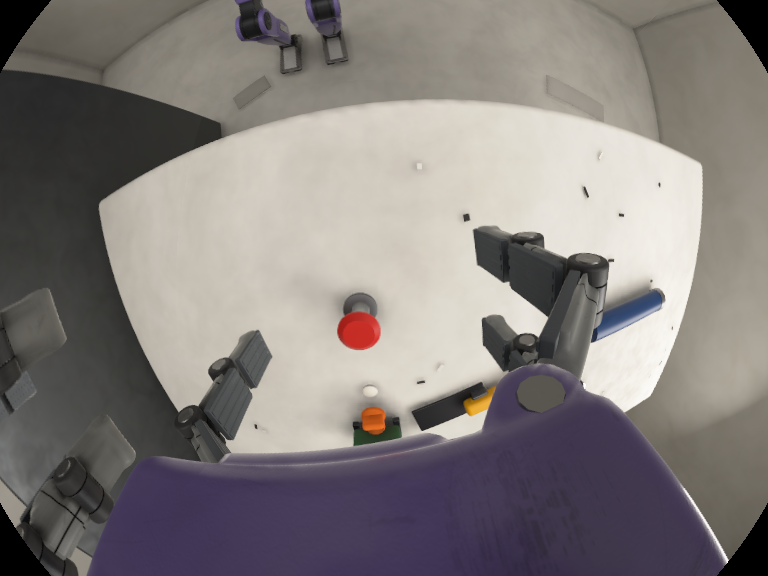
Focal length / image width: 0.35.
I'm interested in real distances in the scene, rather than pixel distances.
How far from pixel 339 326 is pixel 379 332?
0.051 m

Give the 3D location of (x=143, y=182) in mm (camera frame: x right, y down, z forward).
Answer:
(-418, -183, 299)

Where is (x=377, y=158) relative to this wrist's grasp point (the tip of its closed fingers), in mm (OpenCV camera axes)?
(0, -191, 181)

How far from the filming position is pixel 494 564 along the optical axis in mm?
13

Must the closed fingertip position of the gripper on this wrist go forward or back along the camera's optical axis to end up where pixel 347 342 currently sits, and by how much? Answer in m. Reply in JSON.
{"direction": "forward", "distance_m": 0.185}

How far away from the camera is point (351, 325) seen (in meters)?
0.323

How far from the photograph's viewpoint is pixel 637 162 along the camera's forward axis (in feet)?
1.067

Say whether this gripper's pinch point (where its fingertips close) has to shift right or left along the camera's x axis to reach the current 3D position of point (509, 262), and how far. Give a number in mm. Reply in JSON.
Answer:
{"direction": "right", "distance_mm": 59}

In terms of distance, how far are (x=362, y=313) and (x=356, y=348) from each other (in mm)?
49

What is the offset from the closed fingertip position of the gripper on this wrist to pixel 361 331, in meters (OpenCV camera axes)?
(-0.020, 0.036, 0.181)

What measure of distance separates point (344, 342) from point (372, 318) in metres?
0.049

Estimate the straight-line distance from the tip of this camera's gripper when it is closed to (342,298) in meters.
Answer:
0.255

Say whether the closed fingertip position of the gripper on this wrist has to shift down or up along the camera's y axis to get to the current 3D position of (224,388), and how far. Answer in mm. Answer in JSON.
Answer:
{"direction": "down", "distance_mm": 27}

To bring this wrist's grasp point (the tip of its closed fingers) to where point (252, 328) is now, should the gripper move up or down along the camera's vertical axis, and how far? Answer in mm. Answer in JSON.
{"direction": "down", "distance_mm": 50}

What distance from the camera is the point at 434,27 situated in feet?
2.586

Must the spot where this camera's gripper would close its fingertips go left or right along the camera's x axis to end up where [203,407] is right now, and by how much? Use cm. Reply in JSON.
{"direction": "left", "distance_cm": 6.9}

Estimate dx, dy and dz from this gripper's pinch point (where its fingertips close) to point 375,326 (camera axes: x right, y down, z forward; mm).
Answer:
(-2, 30, 183)

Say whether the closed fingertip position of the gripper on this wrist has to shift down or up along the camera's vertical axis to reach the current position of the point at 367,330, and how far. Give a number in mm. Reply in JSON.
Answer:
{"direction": "down", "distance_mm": 35}

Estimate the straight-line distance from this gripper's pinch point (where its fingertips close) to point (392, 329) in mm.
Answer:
277

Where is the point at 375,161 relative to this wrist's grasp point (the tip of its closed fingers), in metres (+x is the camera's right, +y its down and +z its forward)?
(-0.003, -0.187, 0.182)
